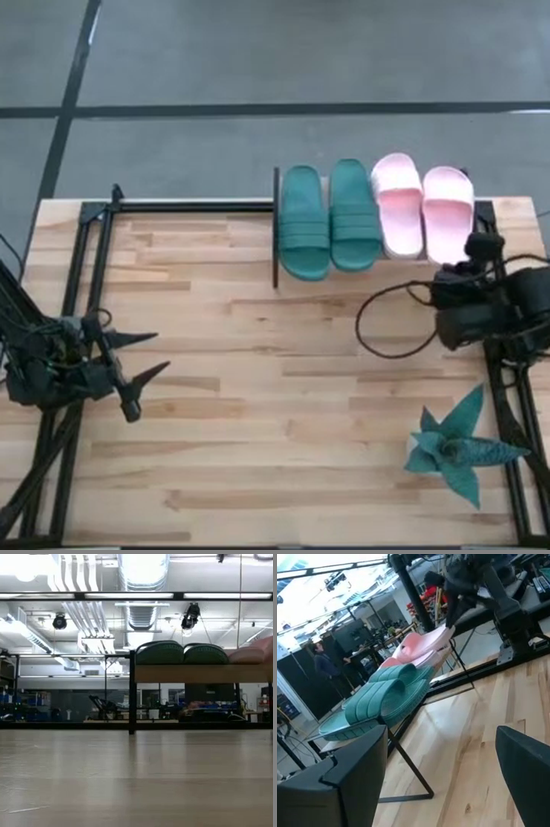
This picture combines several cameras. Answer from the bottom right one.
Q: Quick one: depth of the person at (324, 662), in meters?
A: 4.479 m or so.
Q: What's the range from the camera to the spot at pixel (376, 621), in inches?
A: It's roughly 196.3 in from the lens.
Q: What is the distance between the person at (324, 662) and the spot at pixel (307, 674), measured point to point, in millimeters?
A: Straight line: 410 mm.
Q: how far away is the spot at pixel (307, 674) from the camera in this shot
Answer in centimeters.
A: 456.8 cm.
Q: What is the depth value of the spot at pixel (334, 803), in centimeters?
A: Around 5.5 cm.
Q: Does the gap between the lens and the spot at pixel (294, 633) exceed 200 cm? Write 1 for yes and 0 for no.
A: 1
